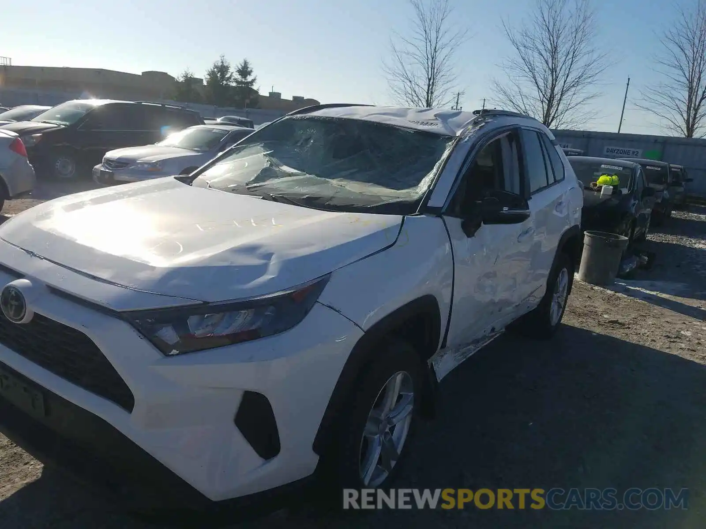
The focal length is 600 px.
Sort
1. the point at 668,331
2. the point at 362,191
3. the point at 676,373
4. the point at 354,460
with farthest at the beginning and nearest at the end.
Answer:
1. the point at 668,331
2. the point at 676,373
3. the point at 362,191
4. the point at 354,460

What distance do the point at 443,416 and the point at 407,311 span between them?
4.74 ft

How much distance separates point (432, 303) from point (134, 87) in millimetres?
65790

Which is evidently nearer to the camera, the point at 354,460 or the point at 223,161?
the point at 354,460

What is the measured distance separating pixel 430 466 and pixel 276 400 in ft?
4.93

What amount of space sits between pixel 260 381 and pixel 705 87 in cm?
3004

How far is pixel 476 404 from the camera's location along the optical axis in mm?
4047

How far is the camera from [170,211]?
115 inches

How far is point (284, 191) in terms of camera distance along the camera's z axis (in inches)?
133

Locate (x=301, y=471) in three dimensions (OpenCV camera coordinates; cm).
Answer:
(-19, 78, 226)

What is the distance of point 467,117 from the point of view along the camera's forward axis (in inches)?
153

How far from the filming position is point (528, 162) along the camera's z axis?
173 inches

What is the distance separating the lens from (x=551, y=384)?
453cm

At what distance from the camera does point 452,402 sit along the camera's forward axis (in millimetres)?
4043

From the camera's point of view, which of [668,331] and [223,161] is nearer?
[223,161]

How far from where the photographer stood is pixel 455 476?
320 cm

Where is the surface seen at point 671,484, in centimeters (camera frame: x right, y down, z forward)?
(178, 123, 333)

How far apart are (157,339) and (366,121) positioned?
2.34m

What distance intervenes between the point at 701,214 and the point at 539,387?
18.6 m

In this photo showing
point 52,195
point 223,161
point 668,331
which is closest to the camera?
point 223,161

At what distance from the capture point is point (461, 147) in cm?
347

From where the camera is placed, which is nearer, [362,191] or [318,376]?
[318,376]

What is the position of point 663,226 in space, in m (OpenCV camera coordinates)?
(8.25, -1.01, 15.82)
